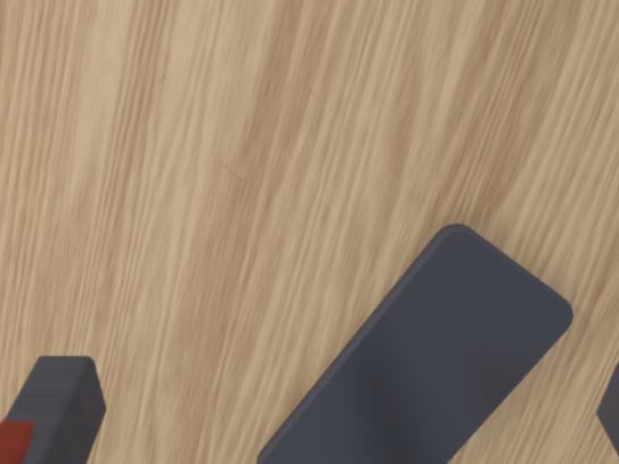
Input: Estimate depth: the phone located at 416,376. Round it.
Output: 0.24 m
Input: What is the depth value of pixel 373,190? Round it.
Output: 0.23 m
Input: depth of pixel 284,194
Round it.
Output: 0.23 m
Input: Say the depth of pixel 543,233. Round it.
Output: 0.23 m
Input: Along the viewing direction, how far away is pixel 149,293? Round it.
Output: 0.23 m
